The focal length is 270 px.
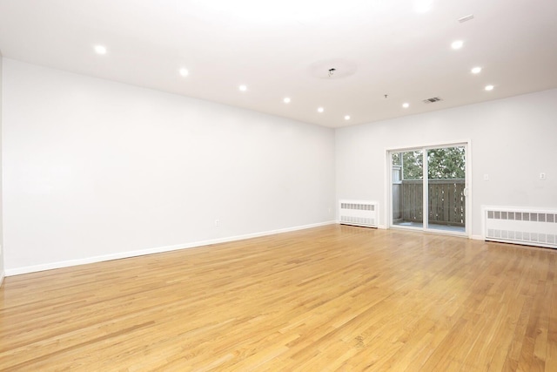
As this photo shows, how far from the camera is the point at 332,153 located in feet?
25.5

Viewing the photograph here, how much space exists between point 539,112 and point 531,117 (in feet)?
0.38

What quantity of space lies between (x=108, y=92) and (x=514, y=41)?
5.30 m

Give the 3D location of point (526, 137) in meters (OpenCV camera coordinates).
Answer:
(4.50, -0.88, 4.96)

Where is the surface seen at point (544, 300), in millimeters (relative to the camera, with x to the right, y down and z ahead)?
(2533, 1086, 2605)

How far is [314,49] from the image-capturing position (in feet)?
10.6

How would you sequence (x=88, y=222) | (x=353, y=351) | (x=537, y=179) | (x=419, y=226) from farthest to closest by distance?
1. (x=419, y=226)
2. (x=537, y=179)
3. (x=88, y=222)
4. (x=353, y=351)

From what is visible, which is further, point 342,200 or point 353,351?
point 342,200

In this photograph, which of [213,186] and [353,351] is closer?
[353,351]

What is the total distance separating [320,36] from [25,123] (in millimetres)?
3828

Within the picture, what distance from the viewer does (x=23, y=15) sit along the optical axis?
255 cm

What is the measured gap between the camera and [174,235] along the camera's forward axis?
4730 millimetres

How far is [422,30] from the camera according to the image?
283cm

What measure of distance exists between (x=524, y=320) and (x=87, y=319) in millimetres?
3590

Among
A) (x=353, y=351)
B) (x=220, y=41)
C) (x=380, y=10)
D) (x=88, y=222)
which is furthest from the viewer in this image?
(x=88, y=222)

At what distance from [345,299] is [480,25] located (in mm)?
3028

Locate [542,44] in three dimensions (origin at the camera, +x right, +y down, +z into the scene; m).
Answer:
(3.02, -1.61, 3.13)

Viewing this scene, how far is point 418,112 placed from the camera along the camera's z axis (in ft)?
20.2

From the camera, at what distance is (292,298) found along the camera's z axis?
267 centimetres

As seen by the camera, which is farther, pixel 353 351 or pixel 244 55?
pixel 244 55

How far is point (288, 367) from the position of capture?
164 cm

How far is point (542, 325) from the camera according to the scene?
2.13 metres

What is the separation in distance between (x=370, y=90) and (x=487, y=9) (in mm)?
2169
